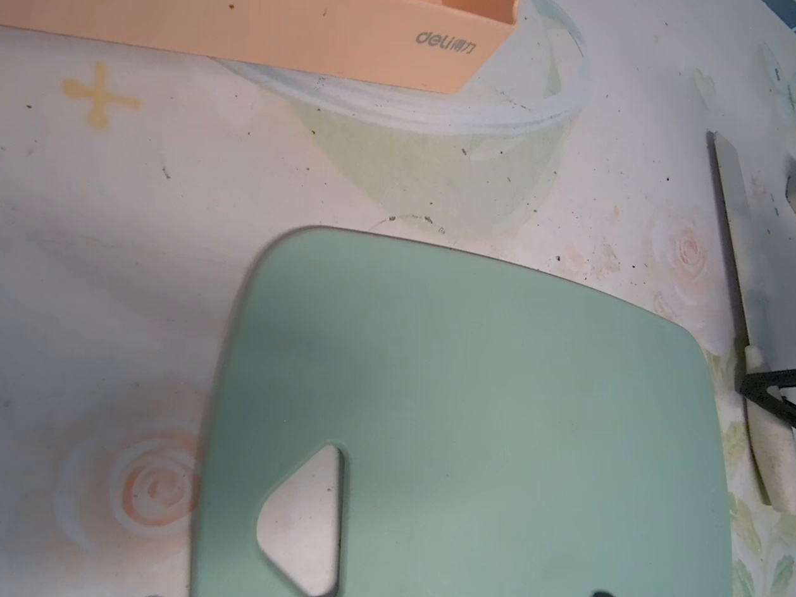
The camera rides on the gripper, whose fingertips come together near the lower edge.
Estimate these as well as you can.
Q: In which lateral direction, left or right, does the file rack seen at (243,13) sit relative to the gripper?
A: Left
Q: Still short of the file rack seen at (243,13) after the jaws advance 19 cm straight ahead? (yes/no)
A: No
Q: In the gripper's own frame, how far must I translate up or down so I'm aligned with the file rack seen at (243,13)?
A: Up: 12.0 cm
